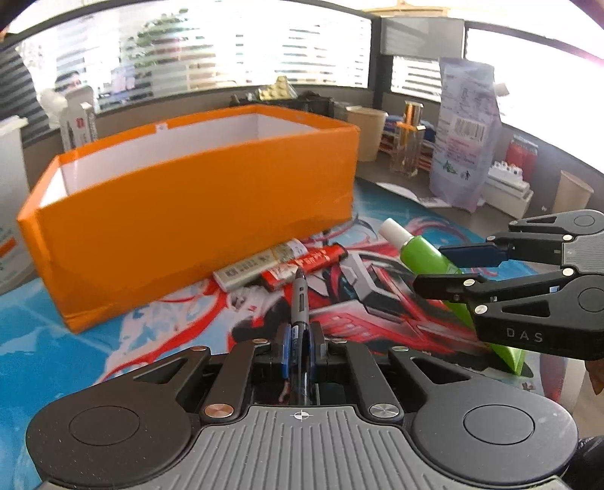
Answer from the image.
the point at x=344, y=105 depth value - 58.6cm.
viewer distance to the point at x=427, y=251 - 19.3cm.
measured depth of the point at x=380, y=305 - 20.5cm.
